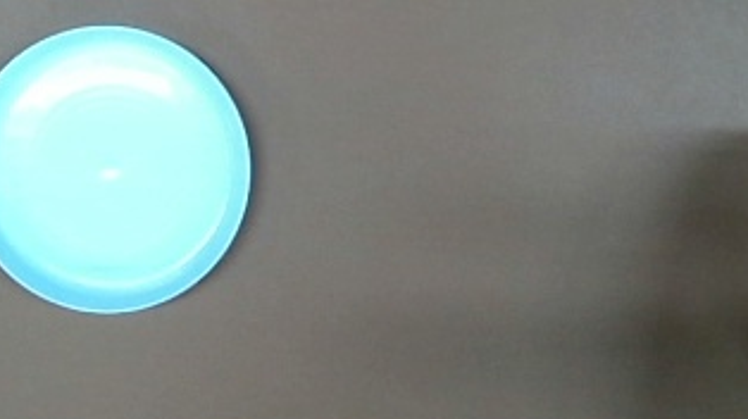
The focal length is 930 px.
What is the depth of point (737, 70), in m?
0.611
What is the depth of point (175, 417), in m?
0.620
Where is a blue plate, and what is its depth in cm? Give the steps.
Location: (106, 167)
Endpoints: (107, 27), (107, 313)
Size in the image = 313 − 27 = 286 px
True size ≈ 18.6 cm
Depth = focal length × true size / size in the image = 930 × 18.6 / 286 = 60.5 cm
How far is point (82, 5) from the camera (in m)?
0.609
